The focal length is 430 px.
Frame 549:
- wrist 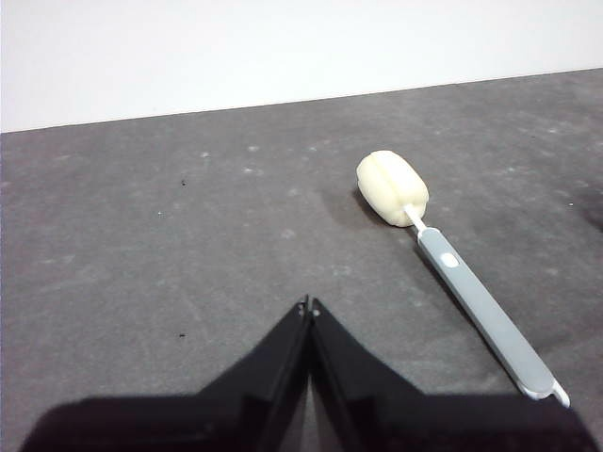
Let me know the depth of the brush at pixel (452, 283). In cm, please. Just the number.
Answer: 30.6
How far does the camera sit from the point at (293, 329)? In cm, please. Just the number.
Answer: 10.7
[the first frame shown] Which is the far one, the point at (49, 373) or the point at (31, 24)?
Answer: point at (31, 24)
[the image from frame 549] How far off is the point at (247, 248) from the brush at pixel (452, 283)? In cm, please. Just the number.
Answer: 17.6
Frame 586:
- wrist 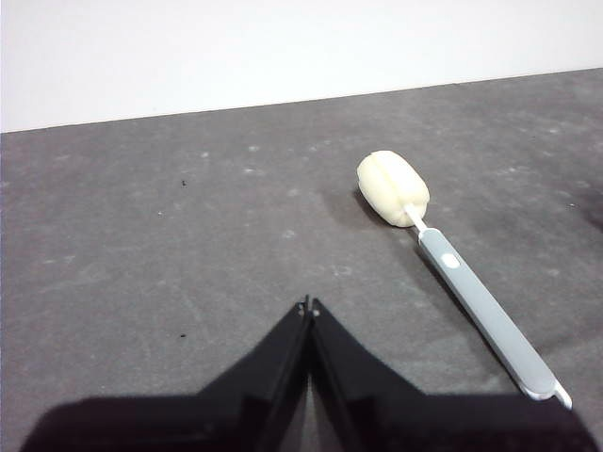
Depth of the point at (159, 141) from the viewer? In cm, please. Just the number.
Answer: 61.8
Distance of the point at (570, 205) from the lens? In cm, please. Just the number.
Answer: 42.5
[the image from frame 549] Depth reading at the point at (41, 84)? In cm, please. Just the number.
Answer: 64.1
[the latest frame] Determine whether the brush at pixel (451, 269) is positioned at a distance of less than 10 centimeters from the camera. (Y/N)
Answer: N
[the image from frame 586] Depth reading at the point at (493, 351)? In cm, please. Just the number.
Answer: 27.0
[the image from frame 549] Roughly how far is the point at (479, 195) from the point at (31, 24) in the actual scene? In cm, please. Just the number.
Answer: 63.8
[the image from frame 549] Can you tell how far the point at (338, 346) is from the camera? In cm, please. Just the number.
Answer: 9.8
